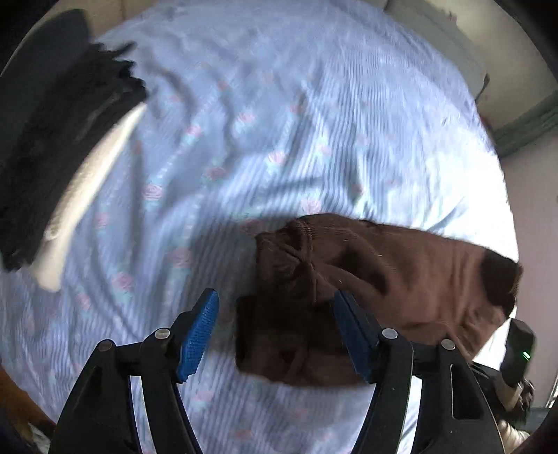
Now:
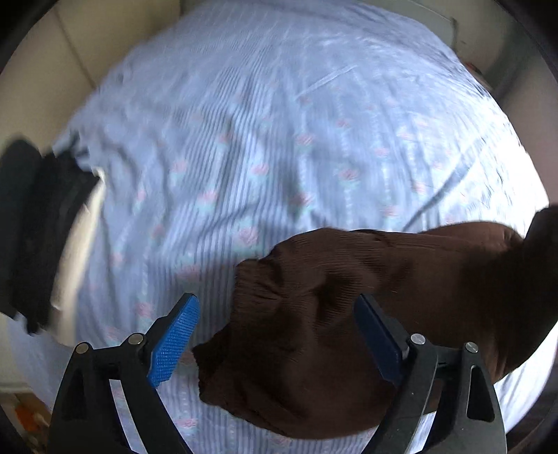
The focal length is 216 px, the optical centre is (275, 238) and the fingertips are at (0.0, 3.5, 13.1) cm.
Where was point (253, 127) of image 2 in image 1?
[322, 110]
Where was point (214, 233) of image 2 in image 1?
[285, 194]
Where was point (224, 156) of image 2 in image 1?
[294, 126]
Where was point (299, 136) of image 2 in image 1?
[360, 135]
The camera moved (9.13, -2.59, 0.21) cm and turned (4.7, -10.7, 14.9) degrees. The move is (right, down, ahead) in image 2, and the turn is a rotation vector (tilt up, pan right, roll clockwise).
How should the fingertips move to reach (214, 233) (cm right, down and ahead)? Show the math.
Match in image 1: (285, 194)
Lens distortion: small
Corrected for the turn = (285, 194) rotated by (-4.7, 10.7, -14.9) degrees = (316, 205)
Parallax in x = 316 - 214 = 102 px
Pixels from centre = 316 - 275 = 41 px
Depth = (focal length · move right - pixels from centre · move ahead) / parallax = (216 · 9.13 - 41 · 0.21) / 102 = (1972.08 - 8.61) / 102 = 1963.47 / 102 = 19.2 cm
Right of the camera ≈ -5.6 cm
Down from the camera ≈ -0.4 cm
Offset = (right, down, depth) - fingertips = (-5.6, -0.4, 19.2) - (0.0, 3.5, 13.1) = (-5.6, -3.9, 6.1) cm
Between the fingers? no
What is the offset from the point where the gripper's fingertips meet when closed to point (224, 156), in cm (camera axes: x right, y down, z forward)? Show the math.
Match in image 1: (294, 126)
Lens distortion: noticeable, but triangulation still works here
Corrected for the turn = (294, 126) rotated by (-4.7, 10.7, -14.9) degrees = (307, 139)
Parallax in x = 307 - 224 = 83 px
Pixels from centre = 307 - 275 = 32 px
Depth = (focal length · move right - pixels from centre · move ahead) / parallax = (216 · 9.13 - 32 · 0.21) / 83 = (1972.08 - 6.72) / 83 = 1965.36 / 83 = 23.7 cm
Right of the camera ≈ -6.0 cm
Down from the camera ≈ -9.6 cm
Offset = (right, down, depth) - fingertips = (-6.0, -9.6, 23.7) - (0.0, 3.5, 13.1) = (-6.0, -13.1, 10.6) cm
Between the fingers? no
